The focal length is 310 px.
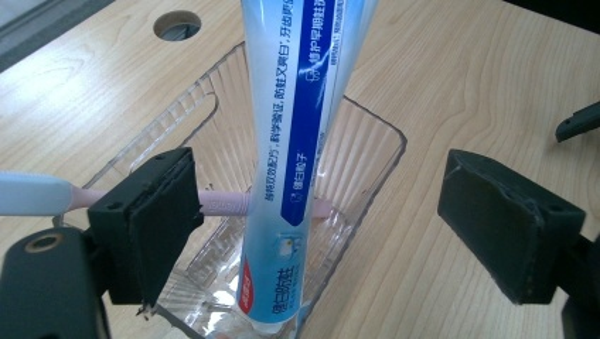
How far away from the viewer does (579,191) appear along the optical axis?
0.800 ft

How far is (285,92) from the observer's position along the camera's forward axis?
0.355 ft

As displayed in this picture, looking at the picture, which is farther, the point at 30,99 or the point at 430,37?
the point at 430,37

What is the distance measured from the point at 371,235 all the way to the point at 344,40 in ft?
0.500

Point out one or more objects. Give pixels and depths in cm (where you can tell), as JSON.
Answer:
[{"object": "tube", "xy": [300, 134], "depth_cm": 11.4}, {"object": "clear tray", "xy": [375, 141]}]

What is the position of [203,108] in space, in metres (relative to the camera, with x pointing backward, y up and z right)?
(-0.146, 0.029, -0.046)

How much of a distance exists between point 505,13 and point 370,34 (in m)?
0.167

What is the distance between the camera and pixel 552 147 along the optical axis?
0.863ft

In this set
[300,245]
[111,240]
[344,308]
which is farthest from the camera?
[344,308]

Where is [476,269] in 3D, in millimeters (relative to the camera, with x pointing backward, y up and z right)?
(-212, -69, 122)

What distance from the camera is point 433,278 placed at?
0.684 feet

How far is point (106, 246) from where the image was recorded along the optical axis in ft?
0.218

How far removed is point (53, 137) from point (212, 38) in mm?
169

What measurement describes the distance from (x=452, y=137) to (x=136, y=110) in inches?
10.84

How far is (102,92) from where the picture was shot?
0.276m

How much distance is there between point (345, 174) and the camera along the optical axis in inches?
7.25

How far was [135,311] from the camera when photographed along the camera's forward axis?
19.4 cm

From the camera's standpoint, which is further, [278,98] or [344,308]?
[344,308]
